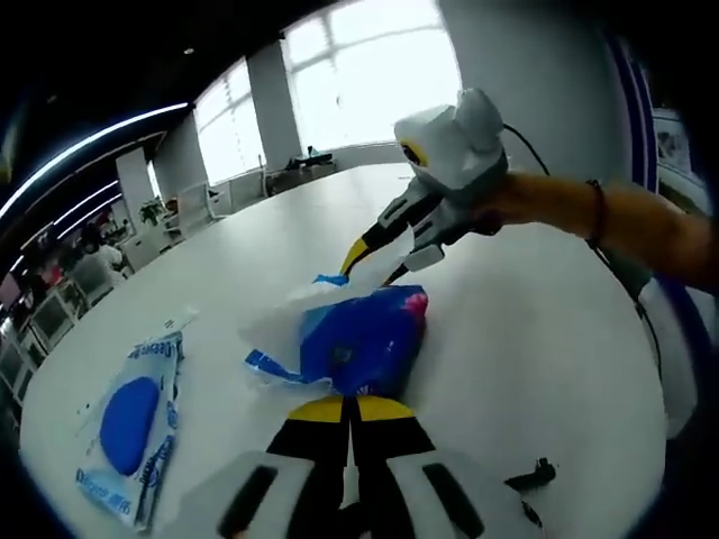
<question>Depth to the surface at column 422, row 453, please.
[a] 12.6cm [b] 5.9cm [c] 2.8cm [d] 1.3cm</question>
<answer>b</answer>
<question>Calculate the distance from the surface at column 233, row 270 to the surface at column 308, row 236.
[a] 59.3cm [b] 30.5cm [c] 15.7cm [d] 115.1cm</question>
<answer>c</answer>
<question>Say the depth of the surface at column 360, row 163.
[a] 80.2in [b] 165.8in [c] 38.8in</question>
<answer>a</answer>
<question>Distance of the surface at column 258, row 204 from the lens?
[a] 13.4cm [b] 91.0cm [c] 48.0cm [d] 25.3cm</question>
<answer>b</answer>
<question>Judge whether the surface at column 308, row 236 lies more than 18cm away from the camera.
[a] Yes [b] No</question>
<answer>a</answer>
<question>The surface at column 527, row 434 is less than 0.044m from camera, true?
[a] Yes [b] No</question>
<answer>b</answer>
